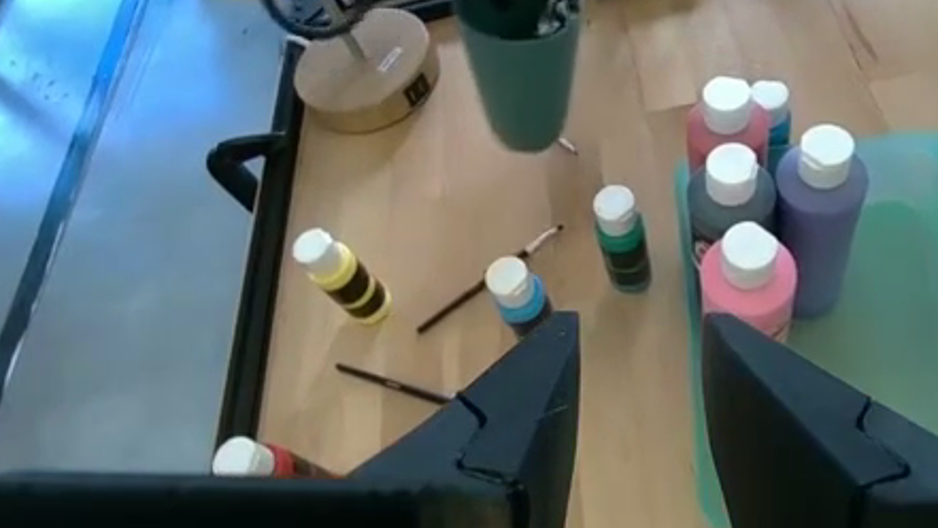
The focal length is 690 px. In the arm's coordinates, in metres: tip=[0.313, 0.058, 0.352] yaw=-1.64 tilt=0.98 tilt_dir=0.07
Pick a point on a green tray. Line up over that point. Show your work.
Green tray: at (915, 341)
Spot straight below the gripper: below the image
Error right in the image ≈ 0.150 m
Error up in the image ≈ 0.154 m
Image right, in the arm's axes = (cos(yaw), sin(yaw)) = (cos(-1.64), sin(-1.64)) = (-0.069, -0.998)
Image up, in the arm's axes = (-sin(yaw), cos(yaw)) = (0.998, -0.069)
Move = error right × image right + error up × image up = 0.150 × (-0.069, -0.998) + 0.154 × (0.998, -0.069) = (0.143, -0.160) m
Target = tip + move = (0.313, 0.058) + (0.143, -0.160) = (0.456, -0.102) m
Length of the move = √(0.143² + (-0.160)²) = 0.215 m
Lined up to begin with (within 0.02 m)? 0.215 ≥ 0.02, so no
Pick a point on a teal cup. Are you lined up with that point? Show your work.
Teal cup: at (522, 64)
Spot straight below the gripper: below the image
Error right in the image ≈ -0.084 m
Error up in the image ≈ 0.292 m
Image right, in the arm's axes = (cos(yaw), sin(yaw)) = (cos(-1.64), sin(-1.64)) = (-0.069, -0.998)
Image up, in the arm's axes = (-sin(yaw), cos(yaw)) = (0.998, -0.069)
Move = error right × image right + error up × image up = -0.084 × (-0.069, -0.998) + 0.292 × (0.998, -0.069) = (0.297, 0.064) m
Target = tip + move = (0.313, 0.058) + (0.297, 0.064) = (0.610, 0.122) m
Length of the move = √(0.297² + 0.064²) = 0.304 m
Lined up (within 0.02 m)? 0.304 ≥ 0.02, so no
